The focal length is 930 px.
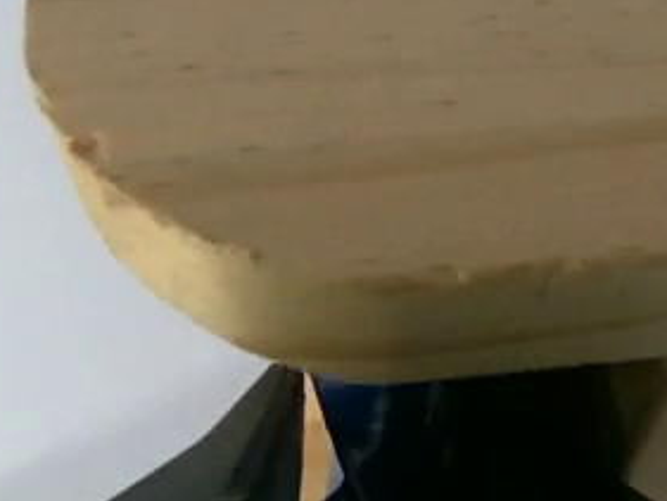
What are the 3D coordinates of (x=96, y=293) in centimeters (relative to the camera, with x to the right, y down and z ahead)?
(-16.7, 3.0, 66.8)

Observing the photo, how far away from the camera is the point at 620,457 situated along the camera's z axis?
0.093m

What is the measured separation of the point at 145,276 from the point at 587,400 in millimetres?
50

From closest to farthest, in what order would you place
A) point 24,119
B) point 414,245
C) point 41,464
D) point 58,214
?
point 414,245 → point 24,119 → point 58,214 → point 41,464

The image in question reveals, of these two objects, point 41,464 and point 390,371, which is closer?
point 390,371

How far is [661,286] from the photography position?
2.64 inches

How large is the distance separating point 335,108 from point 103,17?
2.4 centimetres

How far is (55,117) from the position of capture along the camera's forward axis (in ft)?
0.251

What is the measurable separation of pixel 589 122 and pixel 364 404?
5.0 centimetres

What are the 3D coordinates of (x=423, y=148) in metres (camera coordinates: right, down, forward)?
(0.007, -0.008, 0.072)

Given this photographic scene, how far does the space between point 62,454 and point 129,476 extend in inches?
2.57

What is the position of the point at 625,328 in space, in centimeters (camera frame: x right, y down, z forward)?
(2.3, 0.6, 7.1)

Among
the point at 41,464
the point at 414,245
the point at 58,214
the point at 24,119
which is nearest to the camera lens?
the point at 414,245

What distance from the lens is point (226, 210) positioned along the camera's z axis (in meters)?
0.070

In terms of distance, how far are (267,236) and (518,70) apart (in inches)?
1.01

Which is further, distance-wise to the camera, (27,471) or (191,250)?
(27,471)

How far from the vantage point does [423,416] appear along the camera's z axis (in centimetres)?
11.2

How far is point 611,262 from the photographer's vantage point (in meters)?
0.065

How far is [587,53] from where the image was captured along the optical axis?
0.252ft

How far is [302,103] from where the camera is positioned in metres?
0.075

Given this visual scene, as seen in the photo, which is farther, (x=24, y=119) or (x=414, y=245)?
(x=24, y=119)

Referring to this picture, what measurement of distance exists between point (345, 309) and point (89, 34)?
3.5cm

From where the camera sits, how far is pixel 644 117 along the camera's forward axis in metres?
0.072
